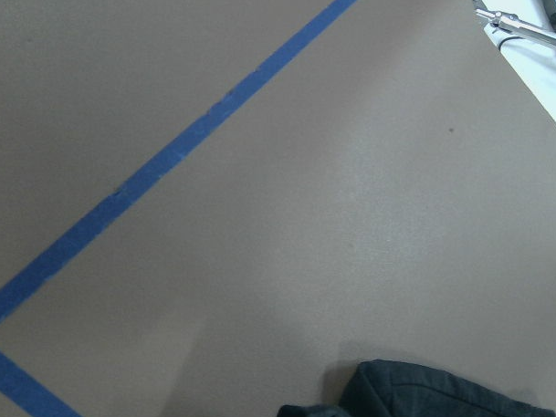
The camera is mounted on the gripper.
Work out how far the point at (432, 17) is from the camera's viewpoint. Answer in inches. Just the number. 13.2
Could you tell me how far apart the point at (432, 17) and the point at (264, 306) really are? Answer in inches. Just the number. 10.5
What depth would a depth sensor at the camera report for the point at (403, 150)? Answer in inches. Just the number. 11.3
